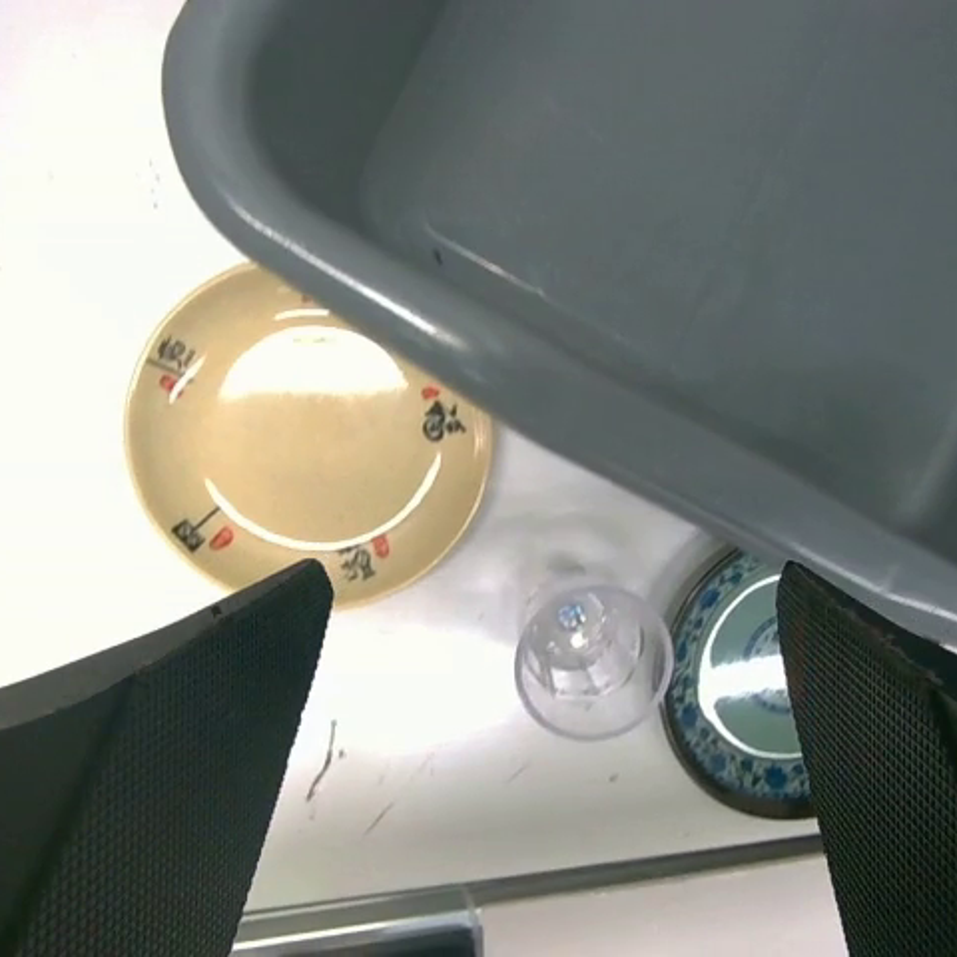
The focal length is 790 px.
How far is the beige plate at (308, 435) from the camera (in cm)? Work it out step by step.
Physical span ≈ 14.8 cm
Edge pixels: (138, 361), (443, 557)
Apparent span = √((443 − 138)² + (557 − 361)²) = 363 px
Distance from the camera = focal length × physical span ÷ apparent span = 790 × 14.8 ÷ 363 = 32.2 cm
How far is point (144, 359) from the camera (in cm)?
31.4
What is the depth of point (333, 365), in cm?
34.0
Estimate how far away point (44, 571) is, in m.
0.33
